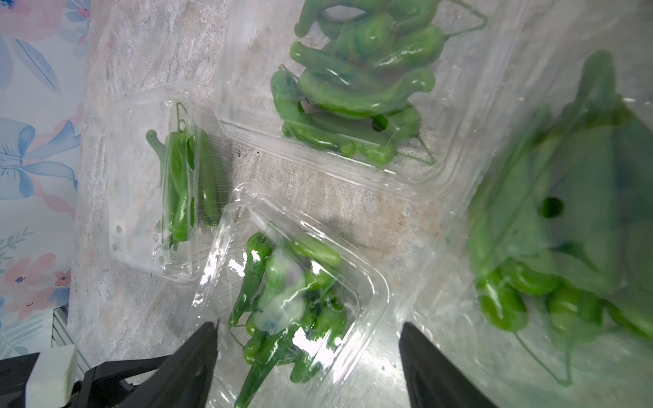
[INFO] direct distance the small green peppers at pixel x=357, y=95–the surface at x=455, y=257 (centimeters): 13
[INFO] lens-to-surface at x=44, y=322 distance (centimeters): 55
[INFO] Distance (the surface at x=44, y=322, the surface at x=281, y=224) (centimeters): 73
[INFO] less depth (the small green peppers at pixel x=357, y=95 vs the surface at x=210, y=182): small green peppers at pixel x=357, y=95
